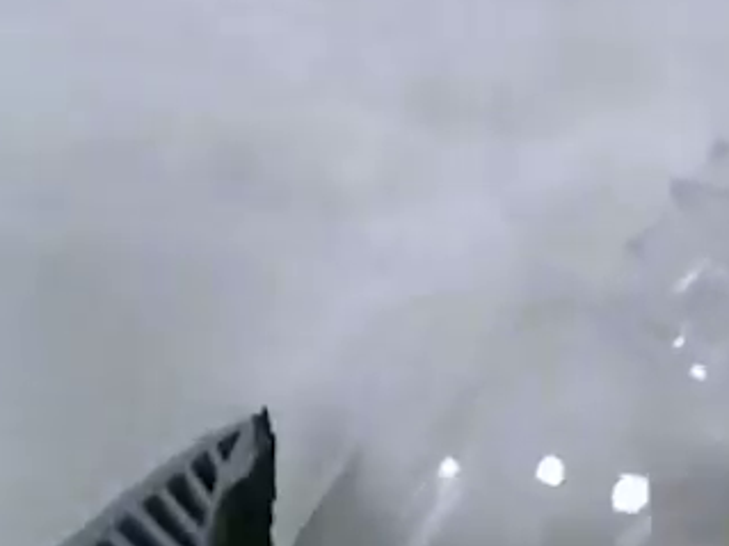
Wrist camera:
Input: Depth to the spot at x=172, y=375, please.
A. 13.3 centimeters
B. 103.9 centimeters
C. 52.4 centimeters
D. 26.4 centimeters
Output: A
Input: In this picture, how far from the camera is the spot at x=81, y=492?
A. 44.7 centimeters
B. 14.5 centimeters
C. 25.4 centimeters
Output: B
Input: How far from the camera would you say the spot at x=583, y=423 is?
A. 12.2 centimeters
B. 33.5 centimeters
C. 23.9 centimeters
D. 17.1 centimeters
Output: A
